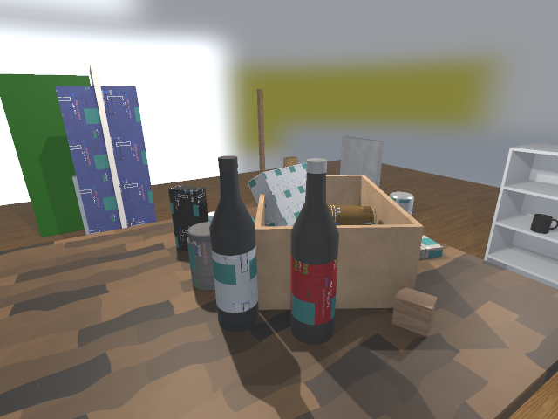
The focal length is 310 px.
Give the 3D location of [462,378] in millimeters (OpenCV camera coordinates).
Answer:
(266, 245, 451)

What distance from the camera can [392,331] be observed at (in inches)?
21.44

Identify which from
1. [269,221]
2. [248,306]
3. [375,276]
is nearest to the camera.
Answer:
[248,306]

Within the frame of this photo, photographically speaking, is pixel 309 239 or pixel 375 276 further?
pixel 375 276

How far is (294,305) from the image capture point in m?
0.515

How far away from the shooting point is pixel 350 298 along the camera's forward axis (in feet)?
1.960

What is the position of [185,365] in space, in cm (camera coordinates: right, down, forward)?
(-14.5, 24.0, 48.1)

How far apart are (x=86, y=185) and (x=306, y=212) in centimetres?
214.0

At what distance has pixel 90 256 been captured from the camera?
2.710 feet

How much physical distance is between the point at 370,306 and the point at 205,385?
33.1cm

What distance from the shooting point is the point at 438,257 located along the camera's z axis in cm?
79.4

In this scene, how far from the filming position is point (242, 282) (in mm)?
520

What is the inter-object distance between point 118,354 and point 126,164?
77.53 inches

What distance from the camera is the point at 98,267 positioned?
2.522 feet

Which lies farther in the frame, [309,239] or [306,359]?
[306,359]

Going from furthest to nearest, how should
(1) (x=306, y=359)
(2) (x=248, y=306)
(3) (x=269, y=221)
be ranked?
(3) (x=269, y=221) > (2) (x=248, y=306) > (1) (x=306, y=359)

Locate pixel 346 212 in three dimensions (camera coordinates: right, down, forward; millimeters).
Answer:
(156, 7, 720)

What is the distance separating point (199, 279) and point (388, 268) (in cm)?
38.1

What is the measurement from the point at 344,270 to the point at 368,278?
0.161ft

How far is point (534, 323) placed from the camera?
1.832 feet

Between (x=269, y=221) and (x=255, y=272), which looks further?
(x=269, y=221)

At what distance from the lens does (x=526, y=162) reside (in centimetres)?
196.0

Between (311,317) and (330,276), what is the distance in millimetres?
77
